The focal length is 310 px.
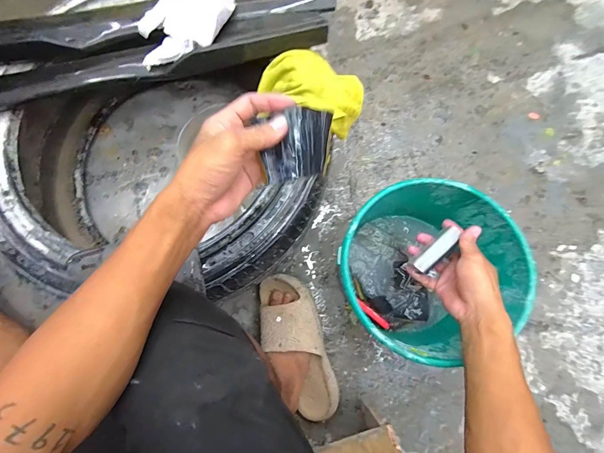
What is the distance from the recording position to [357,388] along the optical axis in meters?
0.702

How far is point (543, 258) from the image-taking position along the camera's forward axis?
778 mm

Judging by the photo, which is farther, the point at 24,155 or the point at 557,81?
the point at 557,81

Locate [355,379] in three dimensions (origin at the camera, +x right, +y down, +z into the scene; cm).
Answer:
(11.3, 33.3, 70.6)

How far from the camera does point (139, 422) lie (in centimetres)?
27.5

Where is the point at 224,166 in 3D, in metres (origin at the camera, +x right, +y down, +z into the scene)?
(-0.066, -0.051, 0.259)

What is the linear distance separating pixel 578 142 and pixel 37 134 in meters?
1.351

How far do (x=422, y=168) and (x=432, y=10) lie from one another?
49.4 cm

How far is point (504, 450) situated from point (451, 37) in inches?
37.69

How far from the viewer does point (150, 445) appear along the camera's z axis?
28.1 cm

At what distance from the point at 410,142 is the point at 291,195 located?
454 mm

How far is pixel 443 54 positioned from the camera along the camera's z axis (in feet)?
2.895

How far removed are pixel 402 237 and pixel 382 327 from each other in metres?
0.186

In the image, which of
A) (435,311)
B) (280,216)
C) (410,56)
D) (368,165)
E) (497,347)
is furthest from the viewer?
(410,56)

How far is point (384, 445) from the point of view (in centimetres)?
51.5

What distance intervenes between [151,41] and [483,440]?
73.9cm

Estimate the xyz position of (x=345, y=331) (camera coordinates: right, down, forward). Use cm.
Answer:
(9.6, 23.7, 72.6)

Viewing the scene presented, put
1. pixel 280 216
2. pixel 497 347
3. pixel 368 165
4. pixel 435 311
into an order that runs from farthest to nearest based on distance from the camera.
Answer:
pixel 368 165 → pixel 435 311 → pixel 280 216 → pixel 497 347

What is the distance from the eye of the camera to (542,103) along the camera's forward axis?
864mm

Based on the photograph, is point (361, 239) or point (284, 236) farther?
point (361, 239)

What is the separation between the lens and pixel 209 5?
1.644 ft

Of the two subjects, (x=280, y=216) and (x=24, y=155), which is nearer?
(x=280, y=216)

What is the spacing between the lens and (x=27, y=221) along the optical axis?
19.96 inches
